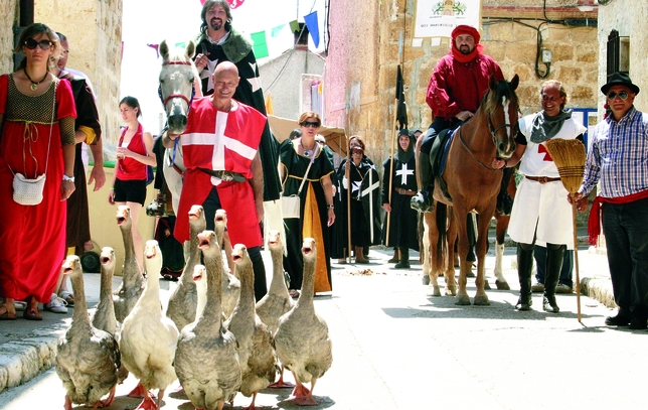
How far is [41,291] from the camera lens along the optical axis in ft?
24.4

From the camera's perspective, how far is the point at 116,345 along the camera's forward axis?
5.36m

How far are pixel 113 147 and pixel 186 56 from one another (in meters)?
6.69

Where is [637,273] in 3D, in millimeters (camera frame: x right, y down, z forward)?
(2652, 579, 8133)

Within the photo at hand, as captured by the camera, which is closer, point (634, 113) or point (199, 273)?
point (199, 273)

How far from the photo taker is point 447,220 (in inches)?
456

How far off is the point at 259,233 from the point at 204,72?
6.26 ft

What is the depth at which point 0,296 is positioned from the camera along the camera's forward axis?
7.39 metres

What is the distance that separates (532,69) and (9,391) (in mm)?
16536

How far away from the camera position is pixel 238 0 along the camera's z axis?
23.9 meters

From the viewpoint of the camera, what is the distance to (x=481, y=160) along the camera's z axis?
9891 mm

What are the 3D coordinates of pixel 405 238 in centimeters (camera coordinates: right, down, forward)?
(136, 56, 1617)

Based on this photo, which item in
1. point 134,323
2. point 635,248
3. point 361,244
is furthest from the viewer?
point 361,244

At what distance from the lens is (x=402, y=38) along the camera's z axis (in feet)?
66.2

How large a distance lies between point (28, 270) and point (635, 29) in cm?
760

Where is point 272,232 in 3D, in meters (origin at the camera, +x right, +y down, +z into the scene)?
(-0.32, 0.17, 5.97)

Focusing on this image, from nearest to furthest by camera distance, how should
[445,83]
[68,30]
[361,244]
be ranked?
[445,83] → [68,30] → [361,244]

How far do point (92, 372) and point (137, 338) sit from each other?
0.29m

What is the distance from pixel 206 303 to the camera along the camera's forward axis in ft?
16.8

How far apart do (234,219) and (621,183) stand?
11.1ft

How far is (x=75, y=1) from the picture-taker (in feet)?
42.0

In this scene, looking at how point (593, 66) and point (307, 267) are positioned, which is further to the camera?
point (593, 66)
